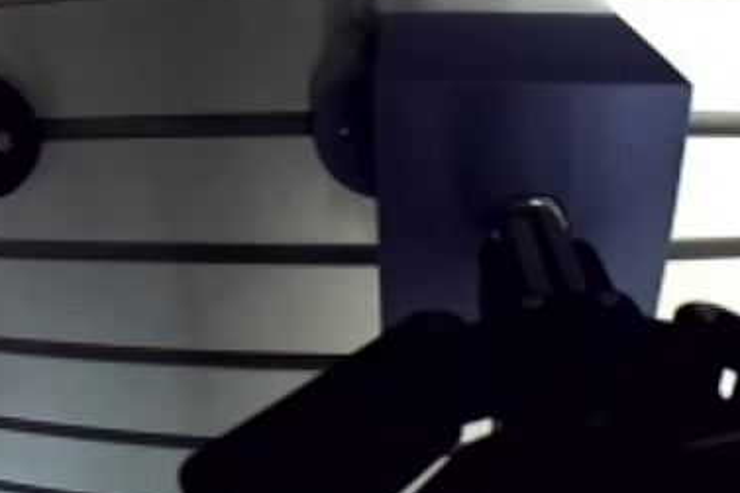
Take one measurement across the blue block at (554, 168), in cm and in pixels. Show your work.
Real span ≈ 7.3 cm
Edges: (375, 168), (680, 168)
Span in pixels = 680 - 375 = 305 px
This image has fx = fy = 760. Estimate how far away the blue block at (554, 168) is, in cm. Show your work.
Depth = focal length × real span / span in pixels = 760 × 7.3 / 305 = 18.2 cm
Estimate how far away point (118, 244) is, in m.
0.27
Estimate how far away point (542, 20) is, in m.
0.21
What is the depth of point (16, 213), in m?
0.26
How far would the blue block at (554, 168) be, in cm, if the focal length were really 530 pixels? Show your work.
Depth = focal length × real span / span in pixels = 530 × 7.3 / 305 = 12.7 cm
